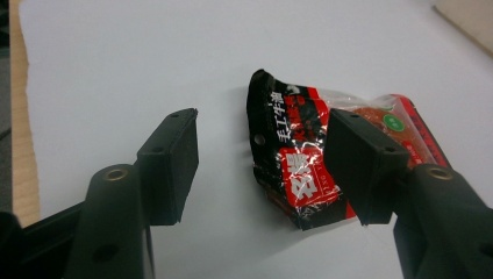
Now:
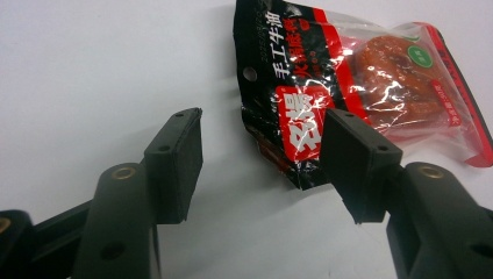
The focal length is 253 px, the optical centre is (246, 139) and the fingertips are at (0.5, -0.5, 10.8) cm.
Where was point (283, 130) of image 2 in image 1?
[286, 182]
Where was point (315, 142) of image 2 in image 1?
[312, 191]
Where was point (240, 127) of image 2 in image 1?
[252, 180]
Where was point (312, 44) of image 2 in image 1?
[307, 115]
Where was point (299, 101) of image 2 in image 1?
[298, 159]
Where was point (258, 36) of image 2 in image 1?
[265, 111]
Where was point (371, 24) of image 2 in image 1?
[354, 98]
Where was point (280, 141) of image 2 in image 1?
[284, 191]
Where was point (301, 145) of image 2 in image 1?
[300, 194]
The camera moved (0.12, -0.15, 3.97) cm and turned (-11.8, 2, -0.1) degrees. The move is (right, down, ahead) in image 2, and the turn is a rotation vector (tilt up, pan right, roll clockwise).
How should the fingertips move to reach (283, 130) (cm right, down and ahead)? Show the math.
Same point in image 1: (286, 182)
Lens distortion: small
Without the rotation = (286, 182) rotated by (11.8, -2, 0.1) degrees = (276, 129)
Disparity in x = 276 - 283 = -7 px, too small to triangulate
Depth ~ 12.0 cm
Right of the camera = (x - centre x) * depth / focal length = (283 - 246) * 12.0 / 253 = 1.8 cm
Down from the camera = (y - centre y) * depth / focal length = (130 - 139) * 12.0 / 253 = -0.4 cm
Offset = (right, down, depth) - fingertips = (1.8, -0.4, 12.0) - (0.5, -0.5, 10.8) = (1.3, 0.1, 1.2) cm
If I closed now, would that point be between the fingertips? maybe
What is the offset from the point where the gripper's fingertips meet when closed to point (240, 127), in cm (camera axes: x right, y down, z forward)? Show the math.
Same point in image 1: (252, 180)
Lens distortion: small
Without the rotation = (252, 180) rotated by (11.8, -2, 0.1) degrees = (243, 128)
Disparity in x = 243 - 240 = 3 px, too small to triangulate
Depth ~ 13.4 cm
Right of the camera = (x - centre x) * depth / focal length = (240 - 246) * 13.4 / 253 = -0.3 cm
Down from the camera = (y - centre y) * depth / focal length = (127 - 139) * 13.4 / 253 = -0.6 cm
Offset = (right, down, depth) - fingertips = (-0.3, -0.6, 13.4) - (0.5, -0.5, 10.8) = (-0.8, -0.1, 2.6) cm
If I closed now, would that point be between the fingertips? no
